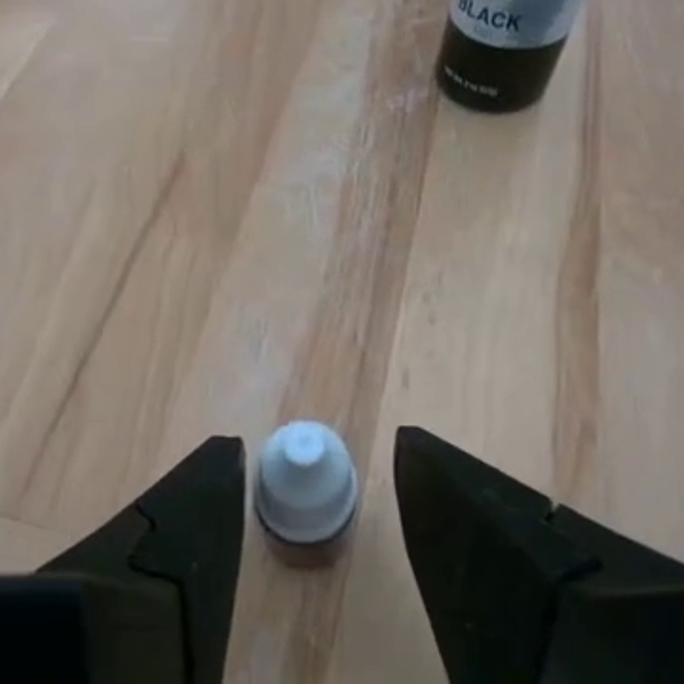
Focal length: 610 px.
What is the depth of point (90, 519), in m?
0.133
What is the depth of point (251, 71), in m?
0.208
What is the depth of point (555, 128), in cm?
18.4
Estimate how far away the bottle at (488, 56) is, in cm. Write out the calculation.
Real size ≈ 3.3 cm
Opposite edges: (439, 56), (559, 56)
Apparent size = 559 − 439 = 120 px
Depth = focal length × real size / apparent size = 610 × 3.3 / 120 = 16.8 cm
